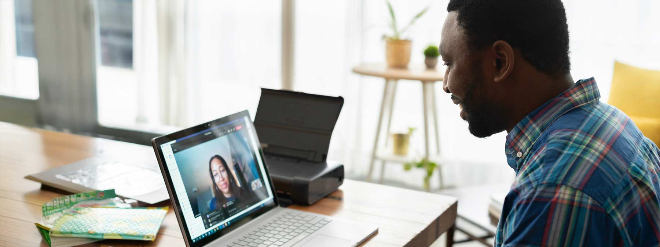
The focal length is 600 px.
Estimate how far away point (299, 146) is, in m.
1.43
